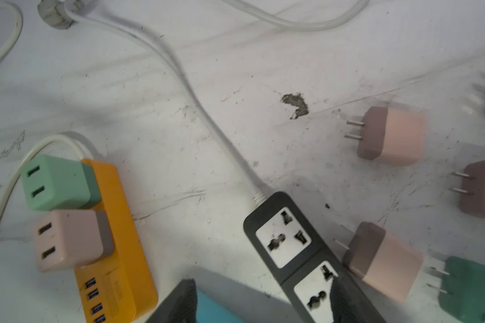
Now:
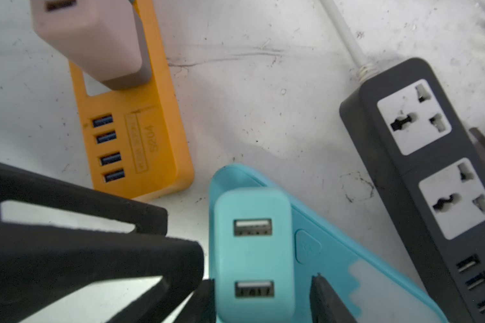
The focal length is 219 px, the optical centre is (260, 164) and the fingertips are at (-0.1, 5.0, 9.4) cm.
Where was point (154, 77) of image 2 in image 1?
[116, 248]
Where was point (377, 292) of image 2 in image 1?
out of view
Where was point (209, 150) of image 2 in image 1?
[166, 276]
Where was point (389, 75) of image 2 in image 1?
[260, 210]
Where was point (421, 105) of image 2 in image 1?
[287, 227]
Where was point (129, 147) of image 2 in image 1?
[106, 298]
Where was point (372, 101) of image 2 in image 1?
[252, 232]
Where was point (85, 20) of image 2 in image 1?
[62, 256]
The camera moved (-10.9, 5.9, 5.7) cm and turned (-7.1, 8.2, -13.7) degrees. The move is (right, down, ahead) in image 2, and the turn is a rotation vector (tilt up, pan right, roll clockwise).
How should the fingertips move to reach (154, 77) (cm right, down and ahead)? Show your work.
Match in image 1: (116, 248)
Lens distortion: small, but non-square pixels can throw off triangulation
Estimated depth: about 12.9 cm
Right of the camera: about -6.3 cm
Down from the camera: about -4.8 cm
From the fingertips = (right, down, depth) - fingertips = (-6.3, -4.8, 12.9) - (-0.1, 5.0, 9.4) = (-6.2, -9.8, 3.5) cm
Between the fingers? no
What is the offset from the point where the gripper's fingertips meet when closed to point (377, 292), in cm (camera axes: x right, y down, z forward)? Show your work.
Match in image 1: out of view, so can't triangulate
Estimated depth: about 10.5 cm
Right of the camera: about 5.6 cm
Down from the camera: about 5.8 cm
From the fingertips = (right, down, depth) - fingertips = (5.6, 5.8, 10.5) - (-0.1, 5.0, 9.4) = (5.7, 0.8, 1.1) cm
Between the fingers? no
